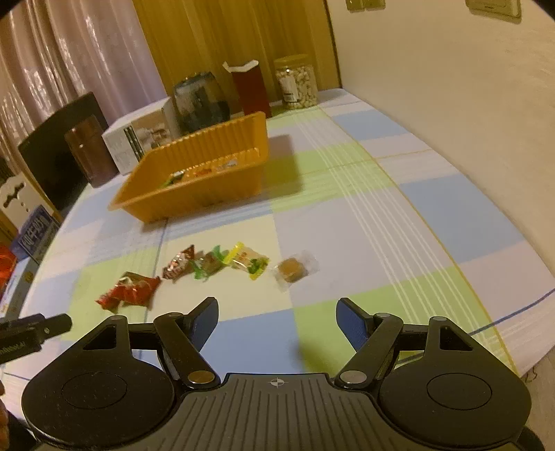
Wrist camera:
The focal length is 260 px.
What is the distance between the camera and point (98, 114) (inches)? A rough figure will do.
32
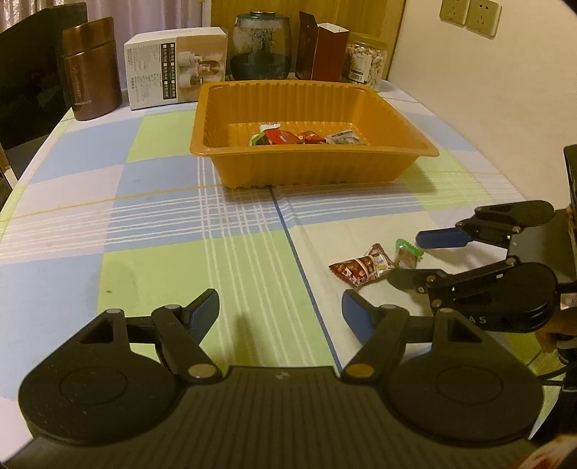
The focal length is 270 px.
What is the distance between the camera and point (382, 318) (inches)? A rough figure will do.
4
